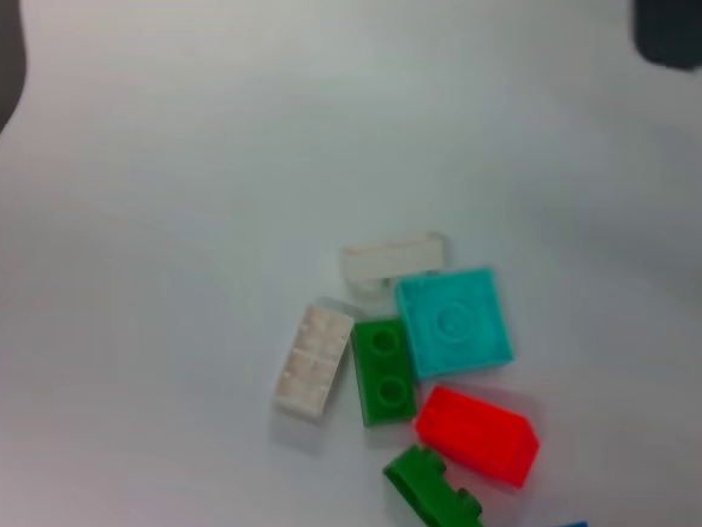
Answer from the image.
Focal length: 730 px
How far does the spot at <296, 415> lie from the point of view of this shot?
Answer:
About 222 millimeters.
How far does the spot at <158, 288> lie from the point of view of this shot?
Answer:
About 233 millimeters.
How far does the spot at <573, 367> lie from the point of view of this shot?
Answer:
About 239 millimeters.
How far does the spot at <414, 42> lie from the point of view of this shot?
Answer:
About 280 millimeters.
